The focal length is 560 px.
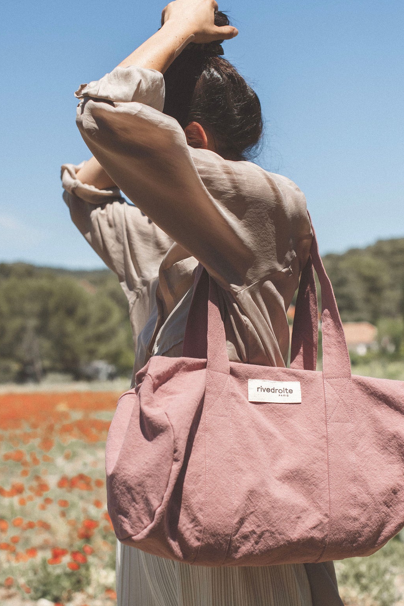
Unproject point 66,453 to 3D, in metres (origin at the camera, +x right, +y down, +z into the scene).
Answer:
(-1.85, 2.05, 7.63)

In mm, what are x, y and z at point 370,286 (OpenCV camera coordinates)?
(22690, -2234, 76162)

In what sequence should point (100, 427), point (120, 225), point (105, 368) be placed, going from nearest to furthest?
point (120, 225), point (100, 427), point (105, 368)

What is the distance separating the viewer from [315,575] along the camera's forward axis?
1.36 m

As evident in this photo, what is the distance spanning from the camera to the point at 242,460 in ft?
3.65

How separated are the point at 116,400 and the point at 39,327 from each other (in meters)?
33.1

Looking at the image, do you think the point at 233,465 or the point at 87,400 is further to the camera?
the point at 87,400

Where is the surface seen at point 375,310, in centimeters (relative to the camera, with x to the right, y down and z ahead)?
(2270, 101, 7369)

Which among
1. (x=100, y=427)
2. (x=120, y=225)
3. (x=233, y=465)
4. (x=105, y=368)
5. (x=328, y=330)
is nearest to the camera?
(x=233, y=465)

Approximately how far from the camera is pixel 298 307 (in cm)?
143

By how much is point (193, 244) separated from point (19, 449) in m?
7.83

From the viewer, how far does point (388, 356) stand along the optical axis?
35786 millimetres

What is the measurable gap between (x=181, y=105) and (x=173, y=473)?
0.99 metres

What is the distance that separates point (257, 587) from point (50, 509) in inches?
188

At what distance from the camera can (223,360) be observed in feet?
3.88

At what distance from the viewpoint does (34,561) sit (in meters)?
4.24

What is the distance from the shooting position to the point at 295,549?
112cm

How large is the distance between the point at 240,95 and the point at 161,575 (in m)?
1.26

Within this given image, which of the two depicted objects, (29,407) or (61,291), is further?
(61,291)

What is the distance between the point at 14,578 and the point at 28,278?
6343 cm

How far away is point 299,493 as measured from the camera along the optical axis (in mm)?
1144

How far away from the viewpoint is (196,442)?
1.11 metres
